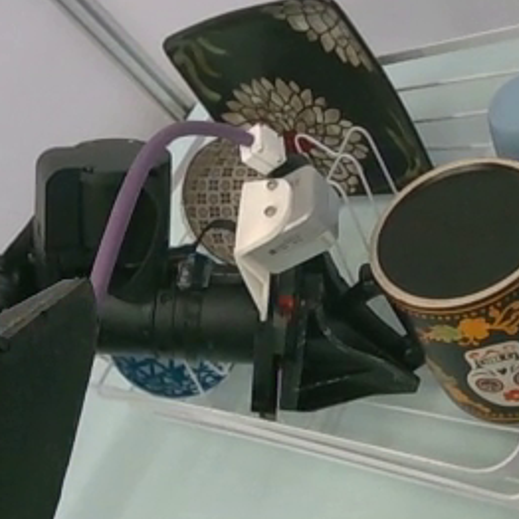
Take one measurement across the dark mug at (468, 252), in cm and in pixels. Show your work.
Real size ≈ 12.6 cm
Opposite edges: (438, 380), (491, 158)
Size in the image = sqrt((491 - 438)^2 + (380 - 158)^2) = 228 px
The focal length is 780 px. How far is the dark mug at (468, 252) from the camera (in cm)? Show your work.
Distance = focal length * real size / size in the image = 780 * 12.6 / 228 = 43.1 cm
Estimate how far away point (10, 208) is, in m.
0.924
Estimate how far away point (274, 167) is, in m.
0.393
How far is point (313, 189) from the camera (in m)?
0.380
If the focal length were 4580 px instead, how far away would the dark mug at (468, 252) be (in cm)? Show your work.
Distance = focal length * real size / size in the image = 4580 * 12.6 / 228 = 253.1 cm
